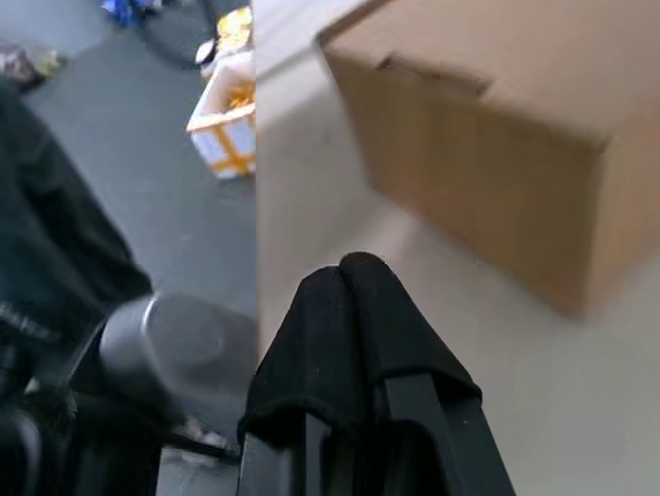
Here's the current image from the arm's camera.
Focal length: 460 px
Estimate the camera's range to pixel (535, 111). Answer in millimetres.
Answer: Its depth is about 104 mm.
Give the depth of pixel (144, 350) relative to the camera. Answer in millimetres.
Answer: About 329 mm from the camera.
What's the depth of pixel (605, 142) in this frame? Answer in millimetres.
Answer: That's 91 mm.
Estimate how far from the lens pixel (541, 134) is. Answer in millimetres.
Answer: Maybe 102 mm.
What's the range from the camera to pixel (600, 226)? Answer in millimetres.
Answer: Around 107 mm.
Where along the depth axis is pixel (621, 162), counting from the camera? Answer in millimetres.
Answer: The camera is 97 mm from pixel (621, 162).
